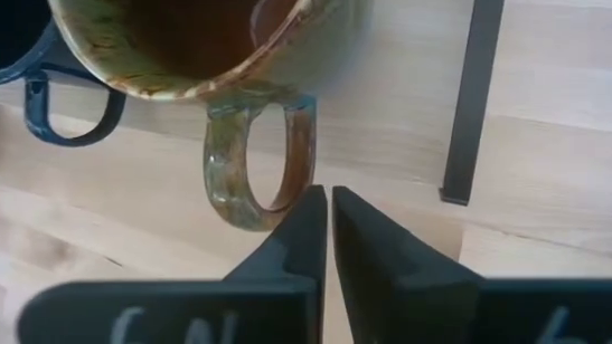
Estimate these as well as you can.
Find: distance between gripper tips and the black mug. (Unit: mm) Use a full sentence.
The Euclidean distance from the gripper fingertips to the black mug is 212 mm.
